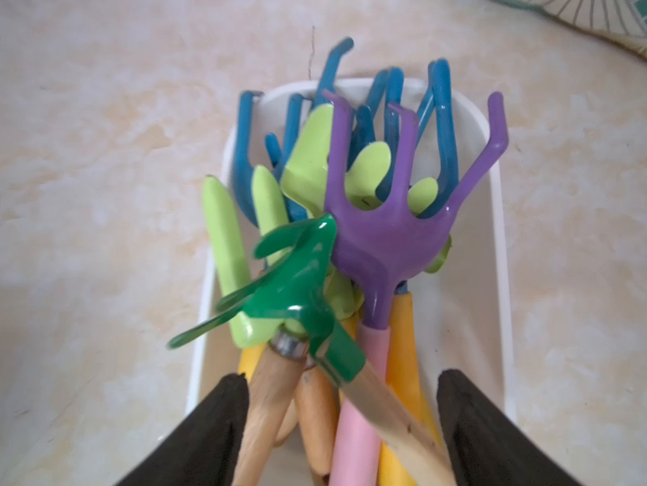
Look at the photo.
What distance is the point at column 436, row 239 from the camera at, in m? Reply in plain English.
Roughly 0.141 metres.

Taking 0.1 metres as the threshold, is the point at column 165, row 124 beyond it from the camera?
Yes.

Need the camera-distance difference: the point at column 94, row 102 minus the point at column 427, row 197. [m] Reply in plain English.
Roughly 0.155 metres farther from the camera.

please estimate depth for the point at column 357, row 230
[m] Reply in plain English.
It's about 0.125 metres away.

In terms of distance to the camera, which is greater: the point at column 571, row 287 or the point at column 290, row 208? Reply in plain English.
Looks like the point at column 571, row 287.

